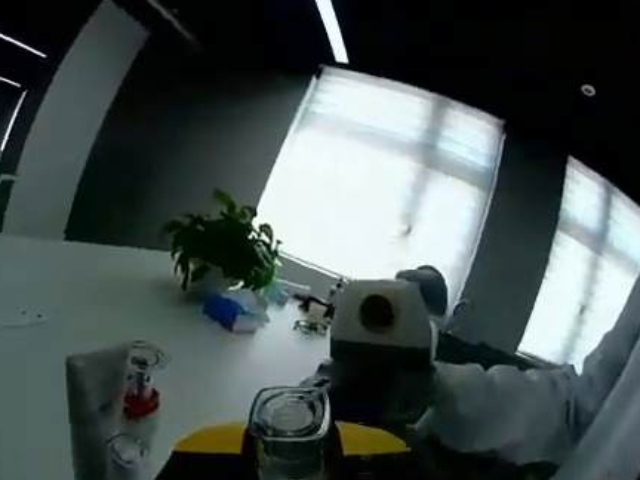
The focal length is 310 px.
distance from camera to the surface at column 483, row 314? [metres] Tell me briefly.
Roughly 2.16m.
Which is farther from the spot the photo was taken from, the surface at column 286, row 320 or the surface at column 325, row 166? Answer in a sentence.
It would be the surface at column 325, row 166.
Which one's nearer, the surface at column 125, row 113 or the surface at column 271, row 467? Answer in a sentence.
The surface at column 271, row 467 is closer to the camera.
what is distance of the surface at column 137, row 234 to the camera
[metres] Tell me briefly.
Maybe 2.80m.
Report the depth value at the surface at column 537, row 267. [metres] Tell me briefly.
Roughly 2.13m from the viewpoint.
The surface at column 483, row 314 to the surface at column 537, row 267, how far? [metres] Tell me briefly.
About 0.64m.
